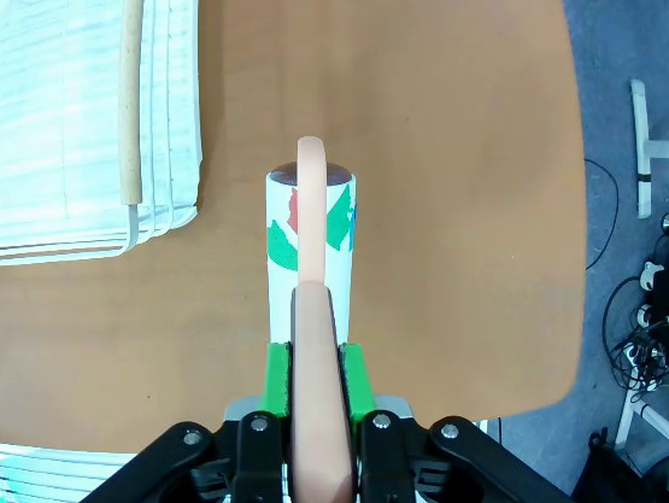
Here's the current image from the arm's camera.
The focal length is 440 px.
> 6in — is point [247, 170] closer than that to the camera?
No
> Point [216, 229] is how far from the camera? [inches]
15.3in
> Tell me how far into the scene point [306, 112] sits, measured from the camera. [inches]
14.6in
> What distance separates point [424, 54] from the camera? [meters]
0.363m
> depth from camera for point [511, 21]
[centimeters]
35.6cm
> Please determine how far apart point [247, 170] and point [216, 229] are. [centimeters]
6.1cm
